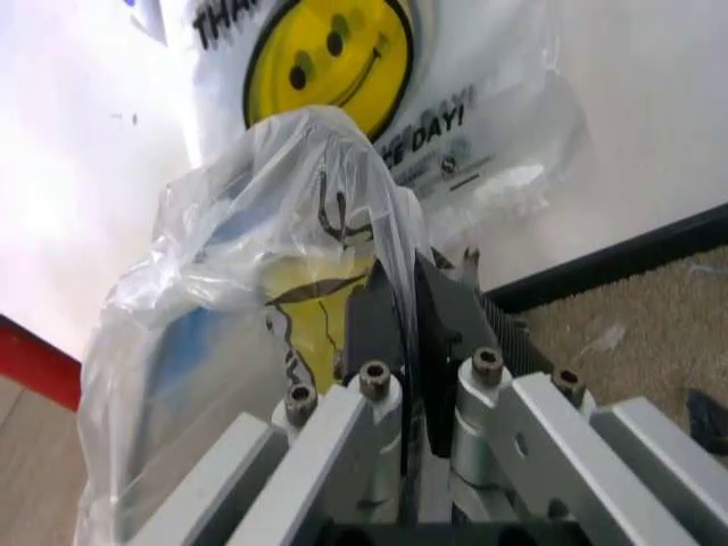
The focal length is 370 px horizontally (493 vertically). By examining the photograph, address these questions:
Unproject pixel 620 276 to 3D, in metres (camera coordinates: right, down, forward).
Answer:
(0.348, -0.002, 0.487)

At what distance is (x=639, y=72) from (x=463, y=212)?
0.182 metres

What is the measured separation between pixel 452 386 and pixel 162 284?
159 millimetres

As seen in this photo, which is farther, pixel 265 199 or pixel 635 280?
pixel 635 280

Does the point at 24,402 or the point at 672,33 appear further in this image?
the point at 24,402

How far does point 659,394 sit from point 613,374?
45 mm

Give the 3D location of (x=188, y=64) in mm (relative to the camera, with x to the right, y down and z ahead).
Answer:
(-143, -135, 308)

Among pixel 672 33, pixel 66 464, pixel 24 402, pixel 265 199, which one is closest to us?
pixel 265 199

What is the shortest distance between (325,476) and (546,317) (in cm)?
53.6

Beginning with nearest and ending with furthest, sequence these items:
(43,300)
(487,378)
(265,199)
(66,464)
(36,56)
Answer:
1. (487,378)
2. (265,199)
3. (36,56)
4. (43,300)
5. (66,464)

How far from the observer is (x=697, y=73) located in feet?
1.093

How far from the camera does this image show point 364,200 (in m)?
0.136

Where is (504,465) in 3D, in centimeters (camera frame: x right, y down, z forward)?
(3.2, 3.1, 8.2)

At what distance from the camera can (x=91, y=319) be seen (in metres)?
0.668

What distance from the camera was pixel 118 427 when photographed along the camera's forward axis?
198mm

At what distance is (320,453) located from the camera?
0.066 metres

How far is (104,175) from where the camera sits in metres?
0.468

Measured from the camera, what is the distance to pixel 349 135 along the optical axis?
143 millimetres

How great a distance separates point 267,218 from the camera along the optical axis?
6.36 inches

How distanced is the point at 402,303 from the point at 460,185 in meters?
0.282

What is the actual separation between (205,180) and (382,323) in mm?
123

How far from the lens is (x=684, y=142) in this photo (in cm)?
37.4

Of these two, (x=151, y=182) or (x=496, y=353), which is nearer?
(x=496, y=353)
